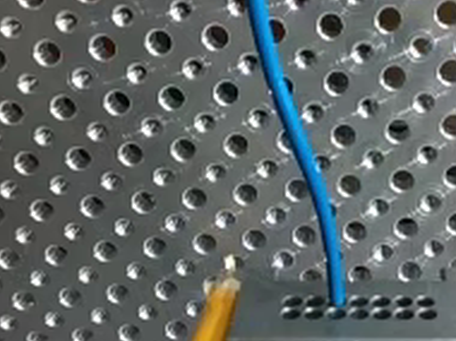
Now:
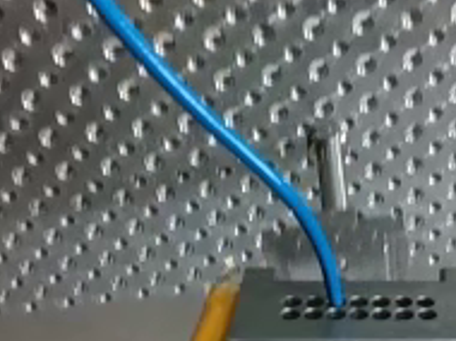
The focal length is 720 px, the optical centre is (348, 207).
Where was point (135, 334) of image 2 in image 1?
out of view
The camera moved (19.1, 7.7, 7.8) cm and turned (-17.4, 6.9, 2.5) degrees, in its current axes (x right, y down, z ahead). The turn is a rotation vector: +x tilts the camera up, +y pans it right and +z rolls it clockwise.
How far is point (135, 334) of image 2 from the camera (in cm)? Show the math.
Match in image 1: out of view, so can't triangulate
Estimated depth ≈ 42.1 cm
